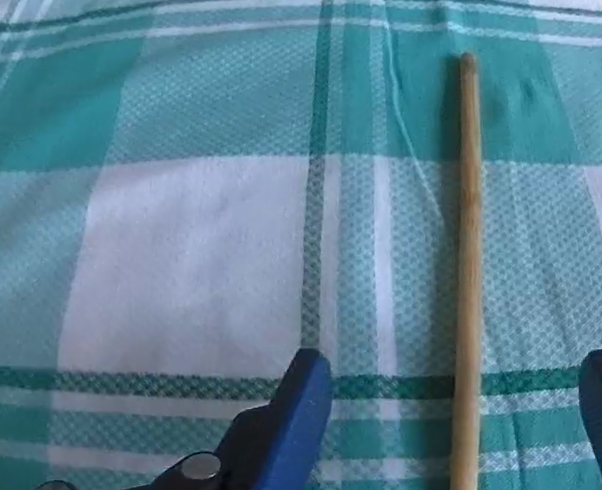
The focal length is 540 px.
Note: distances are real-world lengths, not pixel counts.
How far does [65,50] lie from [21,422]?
0.538 ft

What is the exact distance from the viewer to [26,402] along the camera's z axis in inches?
5.86

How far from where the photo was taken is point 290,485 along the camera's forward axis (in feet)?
0.296

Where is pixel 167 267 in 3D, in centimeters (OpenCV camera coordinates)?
(-4.3, 0.7, 16.7)

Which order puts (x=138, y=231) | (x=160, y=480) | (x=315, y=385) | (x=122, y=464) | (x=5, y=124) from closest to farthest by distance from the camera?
1. (x=160, y=480)
2. (x=315, y=385)
3. (x=122, y=464)
4. (x=138, y=231)
5. (x=5, y=124)

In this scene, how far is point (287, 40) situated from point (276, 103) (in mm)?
35

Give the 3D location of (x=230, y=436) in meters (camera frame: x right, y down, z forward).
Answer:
(-0.014, 0.034, 0.093)

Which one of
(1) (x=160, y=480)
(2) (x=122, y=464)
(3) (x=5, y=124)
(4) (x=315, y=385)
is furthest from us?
(3) (x=5, y=124)

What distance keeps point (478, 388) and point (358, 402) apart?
0.033m

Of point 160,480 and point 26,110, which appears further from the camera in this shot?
point 26,110

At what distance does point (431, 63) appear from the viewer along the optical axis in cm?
20.4

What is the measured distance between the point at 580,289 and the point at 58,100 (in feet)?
0.706

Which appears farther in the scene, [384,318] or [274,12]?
[274,12]

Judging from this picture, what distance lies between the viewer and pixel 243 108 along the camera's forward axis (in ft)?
0.651

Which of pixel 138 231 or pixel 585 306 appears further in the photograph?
pixel 138 231

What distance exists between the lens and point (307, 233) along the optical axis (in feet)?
0.554

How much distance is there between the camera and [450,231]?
16.6 cm

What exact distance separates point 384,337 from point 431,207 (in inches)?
1.86

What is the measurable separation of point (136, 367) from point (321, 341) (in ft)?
0.185

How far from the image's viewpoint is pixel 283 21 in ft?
0.729

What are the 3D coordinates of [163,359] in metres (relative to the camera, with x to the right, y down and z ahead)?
(-0.041, 0.033, 0.153)

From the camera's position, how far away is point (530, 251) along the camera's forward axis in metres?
0.160

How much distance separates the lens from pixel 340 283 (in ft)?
0.523
